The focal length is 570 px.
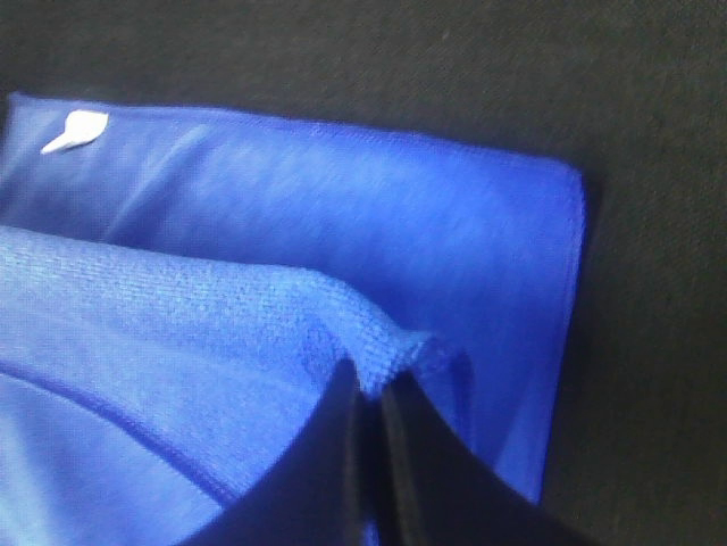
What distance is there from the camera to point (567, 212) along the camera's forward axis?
20.1 cm

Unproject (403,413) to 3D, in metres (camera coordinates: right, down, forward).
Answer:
(0.006, 0.025, 0.090)

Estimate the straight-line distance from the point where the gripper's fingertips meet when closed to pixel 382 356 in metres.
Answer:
0.018

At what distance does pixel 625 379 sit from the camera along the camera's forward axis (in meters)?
0.190

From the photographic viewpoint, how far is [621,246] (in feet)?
0.652

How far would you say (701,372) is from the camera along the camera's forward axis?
0.182 metres

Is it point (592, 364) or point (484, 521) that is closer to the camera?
point (484, 521)

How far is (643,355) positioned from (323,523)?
16.0cm

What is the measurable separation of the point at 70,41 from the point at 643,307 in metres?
0.327

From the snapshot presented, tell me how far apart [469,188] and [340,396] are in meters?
0.137

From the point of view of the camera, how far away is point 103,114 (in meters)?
0.307

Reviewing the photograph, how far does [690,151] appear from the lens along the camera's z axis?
0.644ft

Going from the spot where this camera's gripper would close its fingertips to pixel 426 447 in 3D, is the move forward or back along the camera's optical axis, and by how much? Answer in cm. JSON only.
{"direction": "back", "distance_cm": 4.0}

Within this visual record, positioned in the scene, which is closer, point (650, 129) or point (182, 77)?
point (650, 129)

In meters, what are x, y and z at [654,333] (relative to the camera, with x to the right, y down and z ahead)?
(0.096, 0.027, 0.190)

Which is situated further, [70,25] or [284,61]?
[70,25]

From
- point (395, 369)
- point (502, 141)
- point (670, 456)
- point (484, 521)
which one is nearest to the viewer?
point (484, 521)

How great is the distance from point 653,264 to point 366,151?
4.55 inches

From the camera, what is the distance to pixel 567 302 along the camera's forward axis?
0.196 meters

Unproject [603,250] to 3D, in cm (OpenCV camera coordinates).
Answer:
(8.4, -0.1, 20.0)

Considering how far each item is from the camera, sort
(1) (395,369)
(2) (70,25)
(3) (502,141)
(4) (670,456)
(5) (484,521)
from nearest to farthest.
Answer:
1. (5) (484,521)
2. (1) (395,369)
3. (4) (670,456)
4. (3) (502,141)
5. (2) (70,25)

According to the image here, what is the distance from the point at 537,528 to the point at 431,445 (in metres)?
0.022

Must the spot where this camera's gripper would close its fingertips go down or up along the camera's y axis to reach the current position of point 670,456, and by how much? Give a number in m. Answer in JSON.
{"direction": "down", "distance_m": 0.033}

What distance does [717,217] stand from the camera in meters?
0.190

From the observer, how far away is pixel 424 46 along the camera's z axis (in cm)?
24.3

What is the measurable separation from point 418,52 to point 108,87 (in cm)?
17.6

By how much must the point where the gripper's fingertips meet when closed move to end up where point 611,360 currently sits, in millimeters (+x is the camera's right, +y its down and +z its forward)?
(83, 5, 73)
